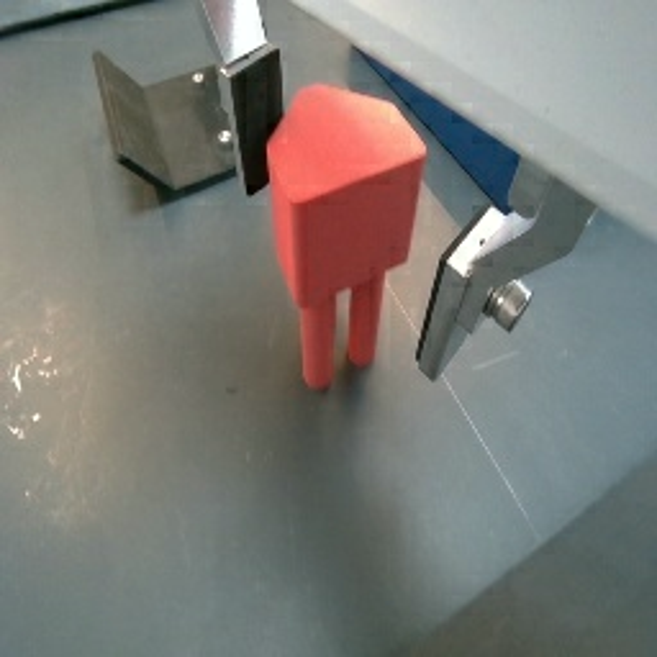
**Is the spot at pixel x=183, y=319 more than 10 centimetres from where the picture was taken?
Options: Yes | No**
Yes

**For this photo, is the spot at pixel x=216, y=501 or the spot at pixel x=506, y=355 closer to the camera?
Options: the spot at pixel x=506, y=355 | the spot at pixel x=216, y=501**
the spot at pixel x=216, y=501

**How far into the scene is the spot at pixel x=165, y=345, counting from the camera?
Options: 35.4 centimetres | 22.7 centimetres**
22.7 centimetres

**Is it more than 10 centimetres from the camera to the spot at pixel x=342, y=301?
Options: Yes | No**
Yes

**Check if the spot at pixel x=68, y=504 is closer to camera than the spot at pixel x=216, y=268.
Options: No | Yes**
Yes

